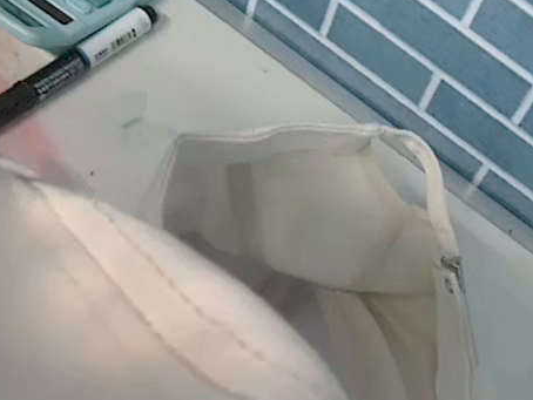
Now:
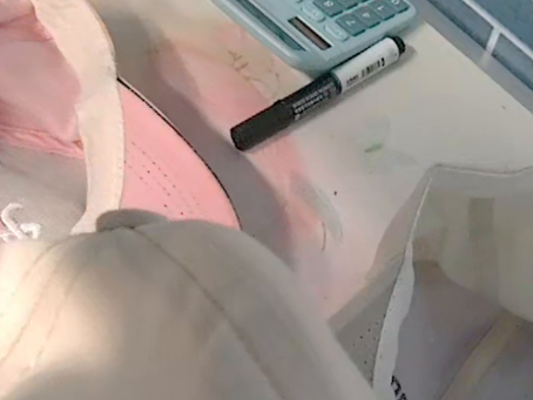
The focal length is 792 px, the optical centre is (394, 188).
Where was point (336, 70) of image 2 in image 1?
[82, 45]
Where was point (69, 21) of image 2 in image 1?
out of view
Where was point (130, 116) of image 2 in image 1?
out of view
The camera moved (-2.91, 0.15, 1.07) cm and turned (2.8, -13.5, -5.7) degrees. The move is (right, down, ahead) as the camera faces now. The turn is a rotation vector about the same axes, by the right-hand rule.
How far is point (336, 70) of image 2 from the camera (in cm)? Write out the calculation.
In image 1: (82, 45)
Lens distortion: small, but non-square pixels can throw off triangulation
Depth by eye ≈ 53.4 cm
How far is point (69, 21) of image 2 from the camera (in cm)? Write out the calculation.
In image 1: out of view, so can't triangulate
Depth by eye ≈ 45.7 cm
